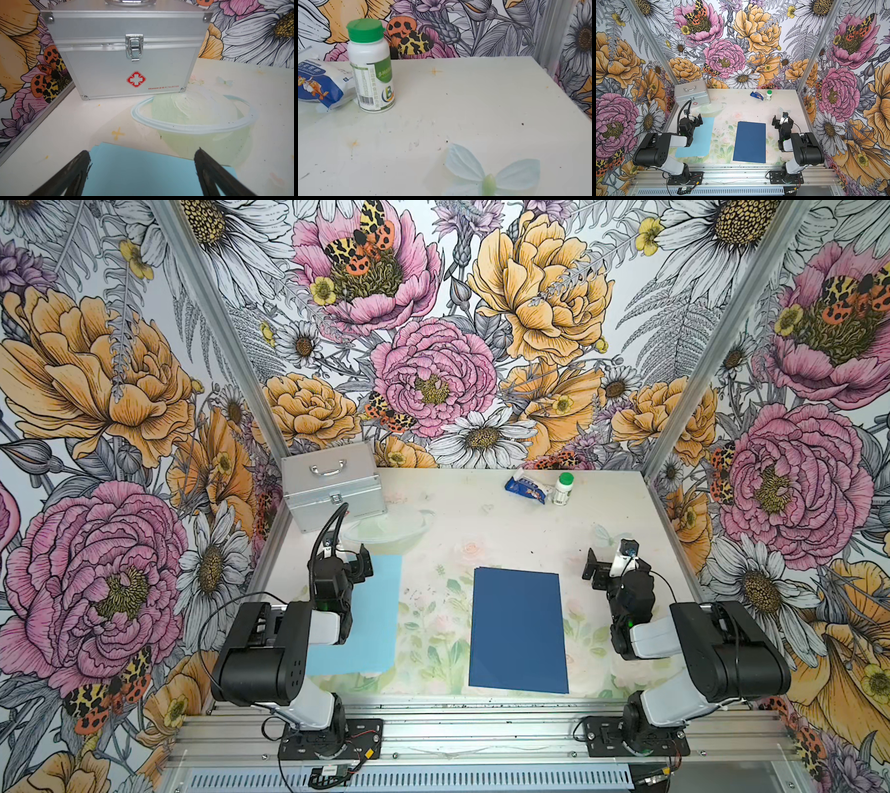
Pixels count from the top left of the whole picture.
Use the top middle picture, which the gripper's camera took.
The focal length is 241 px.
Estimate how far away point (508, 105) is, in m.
0.35
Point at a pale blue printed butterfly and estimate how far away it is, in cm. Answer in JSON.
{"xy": [487, 186], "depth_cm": 24.4}
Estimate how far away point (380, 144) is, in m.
0.28
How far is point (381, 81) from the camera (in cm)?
30.7
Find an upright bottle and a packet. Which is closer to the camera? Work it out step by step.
Upright bottle: pixel (370, 67), depth ≈ 29.0 cm
Packet: pixel (302, 82), depth ≈ 32.2 cm
Compare the depths: 29.0 < 32.2
Answer: upright bottle
